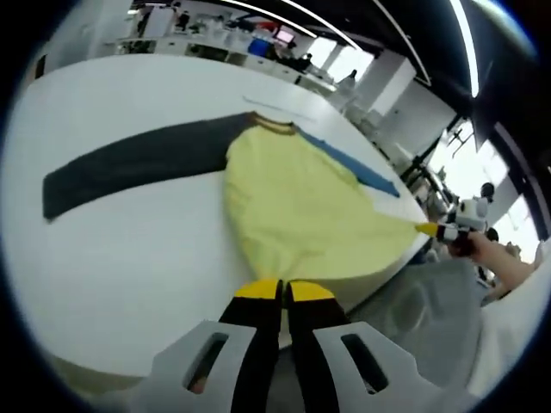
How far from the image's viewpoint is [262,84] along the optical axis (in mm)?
699

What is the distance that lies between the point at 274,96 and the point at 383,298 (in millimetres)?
726

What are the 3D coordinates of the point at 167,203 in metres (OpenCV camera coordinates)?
(-0.134, 0.001, 0.181)

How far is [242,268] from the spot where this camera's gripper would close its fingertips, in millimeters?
70

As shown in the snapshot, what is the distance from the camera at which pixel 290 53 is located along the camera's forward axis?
3.34 meters

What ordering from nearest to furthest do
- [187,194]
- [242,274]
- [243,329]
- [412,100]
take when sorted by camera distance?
[243,329] → [242,274] → [187,194] → [412,100]

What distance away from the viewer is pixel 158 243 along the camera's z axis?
0.15 m

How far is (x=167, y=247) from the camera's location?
15.2cm

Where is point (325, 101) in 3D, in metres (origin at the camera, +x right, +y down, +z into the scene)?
(0.309, -0.735, 1.155)

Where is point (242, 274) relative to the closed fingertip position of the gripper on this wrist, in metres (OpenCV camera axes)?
(-0.039, 0.023, 0.050)

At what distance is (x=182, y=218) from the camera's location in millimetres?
181

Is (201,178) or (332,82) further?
(332,82)

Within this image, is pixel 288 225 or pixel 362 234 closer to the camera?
pixel 288 225

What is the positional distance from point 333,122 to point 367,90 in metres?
3.96

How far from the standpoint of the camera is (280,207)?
0.25 meters

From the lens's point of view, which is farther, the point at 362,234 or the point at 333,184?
the point at 333,184

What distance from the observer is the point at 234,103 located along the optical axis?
1.417 feet

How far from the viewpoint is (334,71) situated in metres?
4.84

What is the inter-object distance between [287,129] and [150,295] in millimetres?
445

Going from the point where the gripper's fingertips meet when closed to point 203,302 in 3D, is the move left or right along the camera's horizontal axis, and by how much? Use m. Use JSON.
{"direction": "left", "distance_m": 0.070}

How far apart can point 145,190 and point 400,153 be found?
2.54 meters

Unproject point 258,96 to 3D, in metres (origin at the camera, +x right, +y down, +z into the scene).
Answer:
(-0.085, -0.367, 0.555)

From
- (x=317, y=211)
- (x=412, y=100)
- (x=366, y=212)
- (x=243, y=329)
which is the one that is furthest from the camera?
(x=412, y=100)

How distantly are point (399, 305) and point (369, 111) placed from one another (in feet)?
13.95

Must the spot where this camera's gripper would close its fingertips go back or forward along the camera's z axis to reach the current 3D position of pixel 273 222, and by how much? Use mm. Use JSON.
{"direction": "forward", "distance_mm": 99}

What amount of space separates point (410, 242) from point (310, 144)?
335mm

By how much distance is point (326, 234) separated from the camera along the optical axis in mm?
252
